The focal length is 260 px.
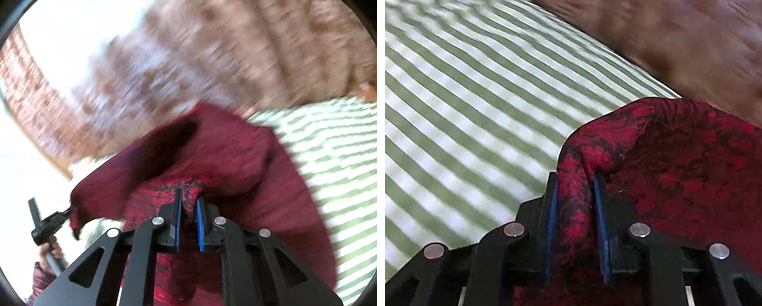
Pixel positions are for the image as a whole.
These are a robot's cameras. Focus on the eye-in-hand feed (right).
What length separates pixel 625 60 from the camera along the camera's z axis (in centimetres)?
40.0

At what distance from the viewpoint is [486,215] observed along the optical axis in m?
0.20

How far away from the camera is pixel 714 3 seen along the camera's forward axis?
274 mm

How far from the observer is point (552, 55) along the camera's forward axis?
1.081 ft

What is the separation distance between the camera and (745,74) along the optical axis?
1.109ft

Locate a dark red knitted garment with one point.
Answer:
(701,185)

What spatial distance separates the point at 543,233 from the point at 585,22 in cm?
40.2

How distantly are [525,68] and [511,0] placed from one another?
0.534ft

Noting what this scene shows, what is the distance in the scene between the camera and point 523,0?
37.8 centimetres

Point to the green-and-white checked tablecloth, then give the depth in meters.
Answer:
(404,104), 0.215 meters

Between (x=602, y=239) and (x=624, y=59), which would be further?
(x=624, y=59)

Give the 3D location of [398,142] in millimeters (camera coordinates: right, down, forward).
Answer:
(-156, -5, 196)

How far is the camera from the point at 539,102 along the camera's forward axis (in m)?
0.28

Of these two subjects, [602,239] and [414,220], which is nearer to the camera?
[602,239]

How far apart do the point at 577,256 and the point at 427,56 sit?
0.898ft

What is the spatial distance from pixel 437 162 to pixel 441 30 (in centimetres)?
18.6

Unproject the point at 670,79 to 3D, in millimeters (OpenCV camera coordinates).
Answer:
(171, -125, 422)

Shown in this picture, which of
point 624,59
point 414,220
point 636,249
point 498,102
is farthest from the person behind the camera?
point 624,59

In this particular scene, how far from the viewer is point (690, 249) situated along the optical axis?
2.88 inches
